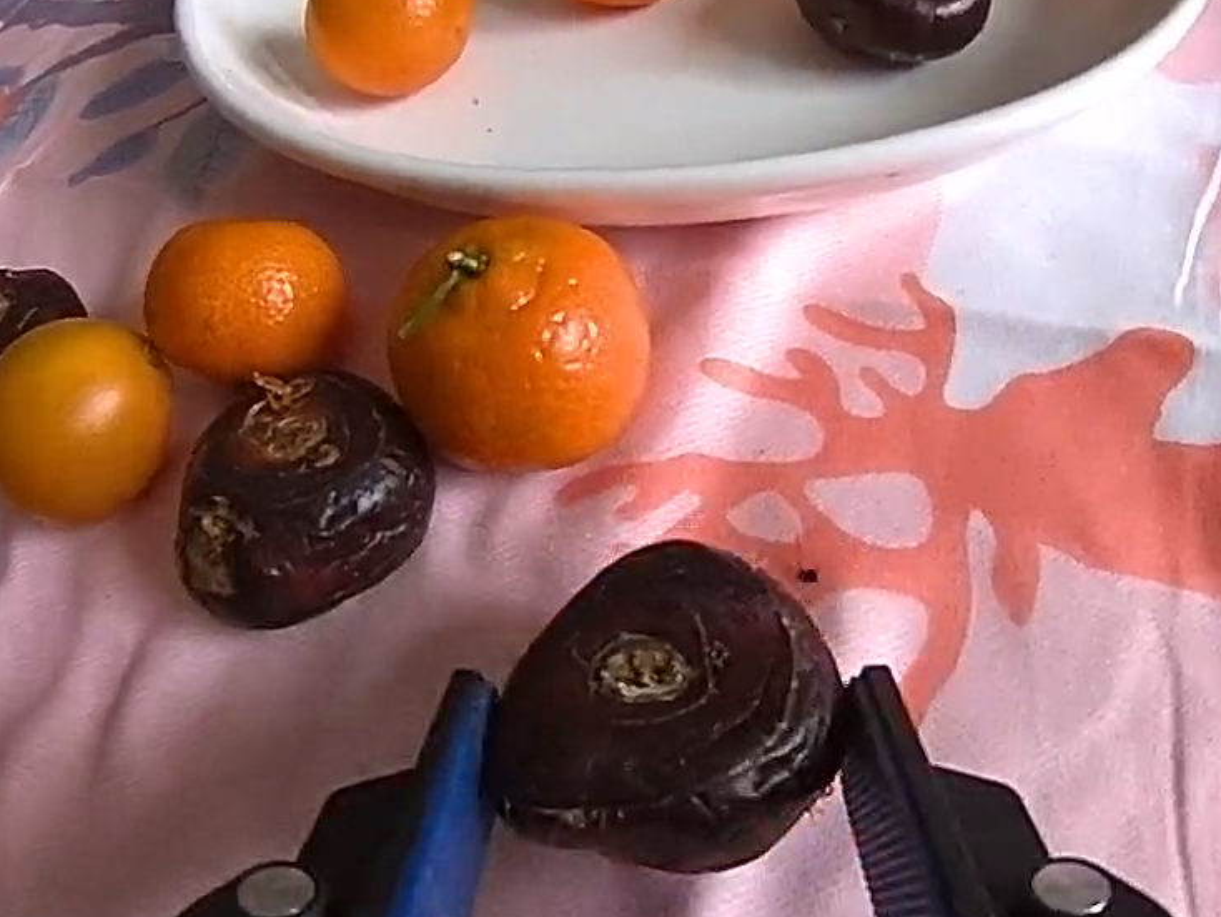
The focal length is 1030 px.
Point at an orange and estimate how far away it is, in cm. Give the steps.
Location: (518, 346)
Endpoints: (390, 343), (649, 343)
Size in the image = 649 - 390 = 259 px
Physical size: about 3.9 cm
Depth = focal length * physical size / size in the image = 1030 * 3.9 / 259 = 15.5 cm
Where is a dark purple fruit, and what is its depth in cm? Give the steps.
Location: (666, 729)
Endpoints: (516, 668), (838, 746)
Size in the image = sqrt((838 - 516)^2 + (746 - 668)^2) = 331 px
Physical size: about 3.8 cm
Depth = focal length * physical size / size in the image = 1030 * 3.8 / 331 = 11.8 cm
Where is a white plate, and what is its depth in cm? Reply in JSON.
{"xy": [702, 105], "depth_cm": 20.1}
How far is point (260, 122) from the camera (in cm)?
17.2
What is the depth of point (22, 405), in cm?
14.9
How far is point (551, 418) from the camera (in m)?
0.146
